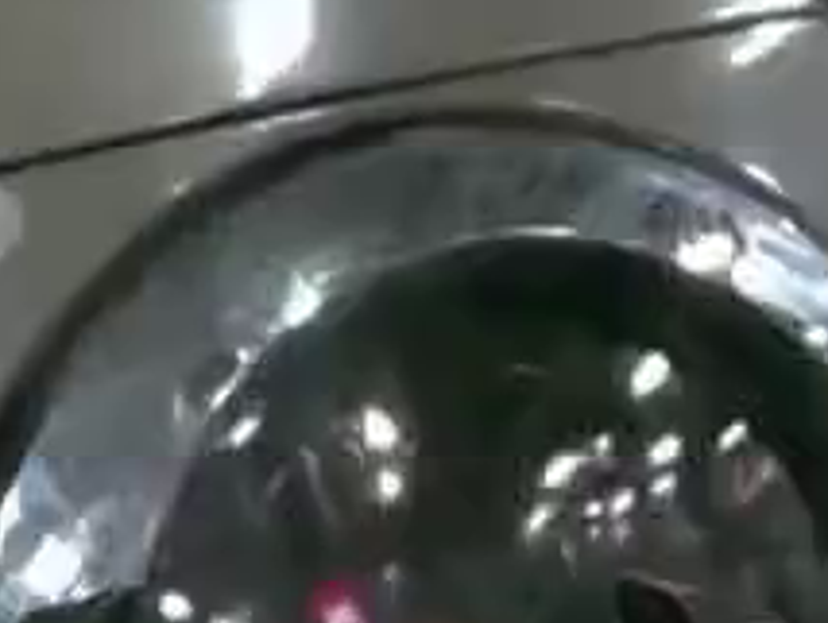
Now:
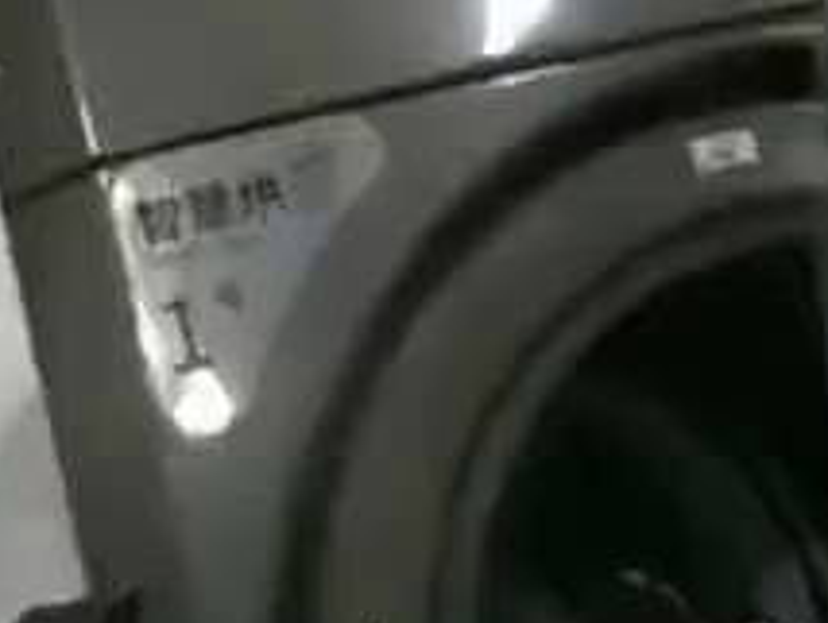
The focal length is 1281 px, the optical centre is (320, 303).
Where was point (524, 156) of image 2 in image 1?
[169, 223]
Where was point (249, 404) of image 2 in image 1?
out of view
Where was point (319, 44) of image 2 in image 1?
out of view
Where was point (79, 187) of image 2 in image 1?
out of view
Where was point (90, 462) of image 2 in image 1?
out of view
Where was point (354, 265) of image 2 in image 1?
out of view
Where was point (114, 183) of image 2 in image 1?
out of view
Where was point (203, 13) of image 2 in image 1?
out of view
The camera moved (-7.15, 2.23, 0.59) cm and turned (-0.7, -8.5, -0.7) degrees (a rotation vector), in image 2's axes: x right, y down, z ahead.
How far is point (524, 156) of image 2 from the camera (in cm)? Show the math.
In image 1: (169, 223)
Lens distortion: small
With the camera's turn undone = (169, 223) rotated by (0.7, 8.5, 0.7) degrees = (361, 207)
Shift in x = 361 − 524 = -163 px
Pixels from centre = 361 − 320 = 41 px
Depth = (focal length × move right − pixels from centre × move ahead) ÷ shift = (1281 × (-7.15) − 41 × 0.59) ÷ (-163) = (-9159.15 − 24.19) ÷ (-163) = -9183.34 ÷ (-163) = 56.3 cm
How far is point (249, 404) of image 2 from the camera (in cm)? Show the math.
In image 1: out of view, so can't triangulate
Depth by eye ≈ 52.1 cm
